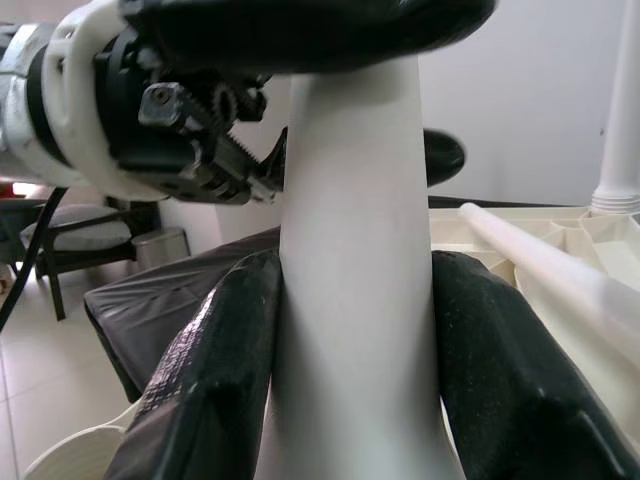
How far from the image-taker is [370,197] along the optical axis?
84 millimetres

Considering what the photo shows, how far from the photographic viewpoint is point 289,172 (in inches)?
3.85

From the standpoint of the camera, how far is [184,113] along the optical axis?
10.4 cm

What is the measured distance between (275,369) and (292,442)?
14mm

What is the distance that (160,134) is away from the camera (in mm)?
113

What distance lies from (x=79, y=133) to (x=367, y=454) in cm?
11.5

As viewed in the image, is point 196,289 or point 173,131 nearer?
point 173,131

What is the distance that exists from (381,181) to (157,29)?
0.166ft

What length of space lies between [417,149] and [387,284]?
0.033m

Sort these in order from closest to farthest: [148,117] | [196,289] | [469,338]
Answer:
[469,338], [148,117], [196,289]

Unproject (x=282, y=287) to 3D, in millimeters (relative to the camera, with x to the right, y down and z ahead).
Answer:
(-8, 11, 86)

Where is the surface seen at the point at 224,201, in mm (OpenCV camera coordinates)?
(-31, -11, 135)

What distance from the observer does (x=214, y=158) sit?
0.365 feet

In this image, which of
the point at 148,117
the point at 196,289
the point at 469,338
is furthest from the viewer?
the point at 196,289

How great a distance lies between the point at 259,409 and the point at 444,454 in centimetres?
3.6

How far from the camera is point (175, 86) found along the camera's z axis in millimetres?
105

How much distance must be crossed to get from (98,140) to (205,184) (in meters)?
0.035

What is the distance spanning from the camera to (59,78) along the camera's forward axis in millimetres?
117

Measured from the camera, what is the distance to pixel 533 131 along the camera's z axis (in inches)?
31.89

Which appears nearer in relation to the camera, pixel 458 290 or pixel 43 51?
pixel 458 290

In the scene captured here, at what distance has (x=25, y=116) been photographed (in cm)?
12.5

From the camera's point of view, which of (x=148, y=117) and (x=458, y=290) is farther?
(x=148, y=117)

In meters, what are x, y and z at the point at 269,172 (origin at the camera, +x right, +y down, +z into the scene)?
(-0.016, -0.020, 0.132)
